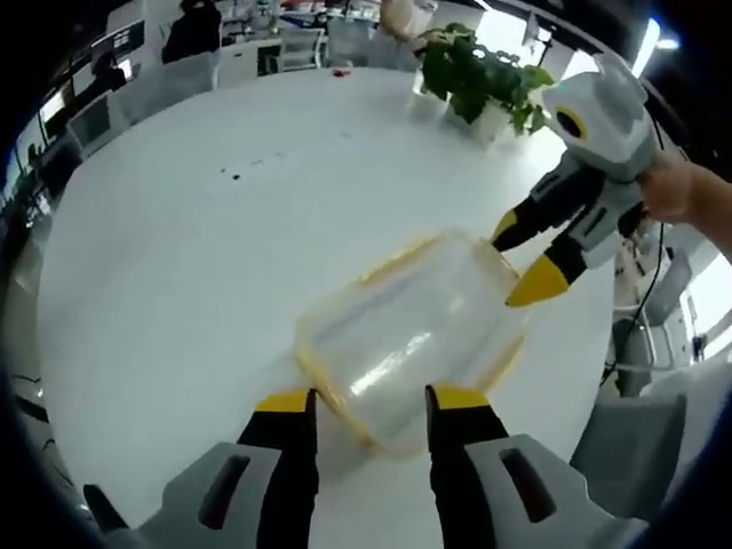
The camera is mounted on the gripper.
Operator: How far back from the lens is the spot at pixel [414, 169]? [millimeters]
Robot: 358 millimeters
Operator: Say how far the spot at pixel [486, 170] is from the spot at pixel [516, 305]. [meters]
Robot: 0.378 meters
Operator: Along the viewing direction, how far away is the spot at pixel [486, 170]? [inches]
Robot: 16.6 inches
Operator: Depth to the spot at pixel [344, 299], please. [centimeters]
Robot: 22.3 centimeters
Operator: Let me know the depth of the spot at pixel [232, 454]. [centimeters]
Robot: 4.8 centimeters
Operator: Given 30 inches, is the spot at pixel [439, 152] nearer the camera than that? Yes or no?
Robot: Yes
